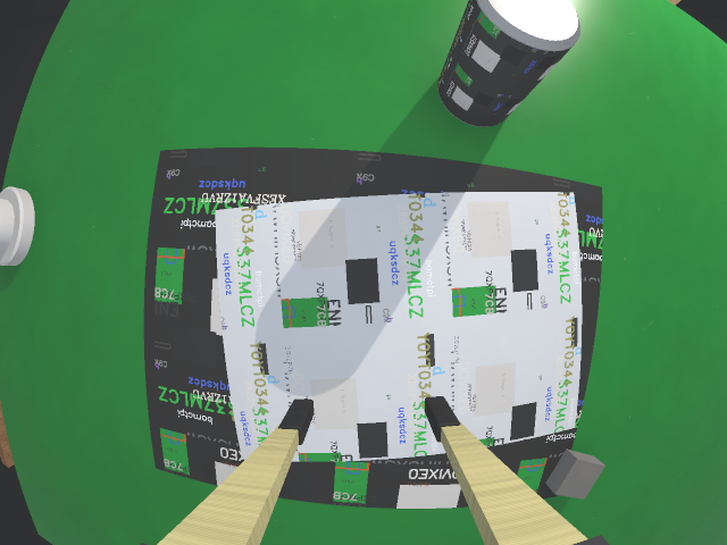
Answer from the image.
Q: the depth at the block located at <575, 475> in cm?
A: Approx. 23.5 cm
Q: At what distance from the camera does the can located at <503, 56> appear in cm?
A: Approx. 15.7 cm
Q: depth of point <228, 309>
Use cm.
A: Approx. 25.8 cm
